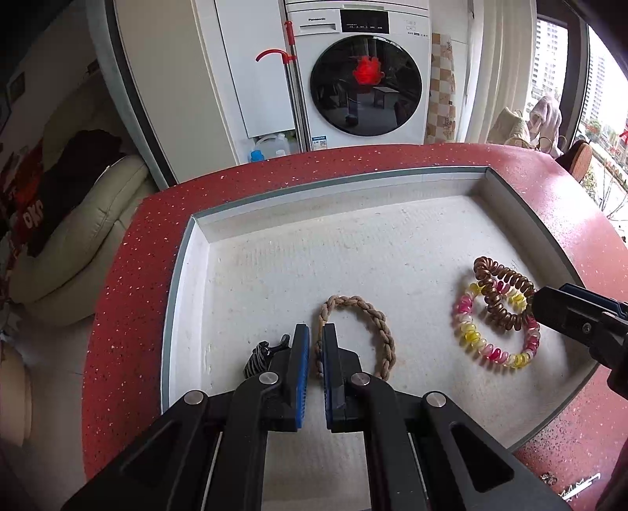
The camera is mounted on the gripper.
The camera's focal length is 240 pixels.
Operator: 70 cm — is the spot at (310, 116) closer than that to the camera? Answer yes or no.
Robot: no
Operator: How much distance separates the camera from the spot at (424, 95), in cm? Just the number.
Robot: 82.7
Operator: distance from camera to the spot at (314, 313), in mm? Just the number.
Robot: 155
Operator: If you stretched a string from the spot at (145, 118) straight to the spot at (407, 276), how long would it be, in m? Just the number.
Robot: 0.906
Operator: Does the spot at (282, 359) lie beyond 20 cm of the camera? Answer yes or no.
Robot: no
